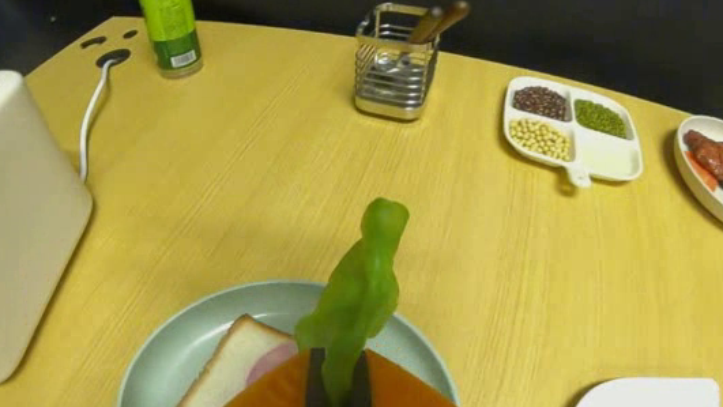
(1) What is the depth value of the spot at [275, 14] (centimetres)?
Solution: 64.4 centimetres.
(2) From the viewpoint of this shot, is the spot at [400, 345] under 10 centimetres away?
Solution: No.
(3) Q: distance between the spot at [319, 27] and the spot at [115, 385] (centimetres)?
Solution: 61.8 centimetres.
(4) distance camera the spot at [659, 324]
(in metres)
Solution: 0.298 metres.
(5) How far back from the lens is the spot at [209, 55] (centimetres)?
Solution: 58.1 centimetres.
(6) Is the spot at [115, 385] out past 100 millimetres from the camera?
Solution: Yes.
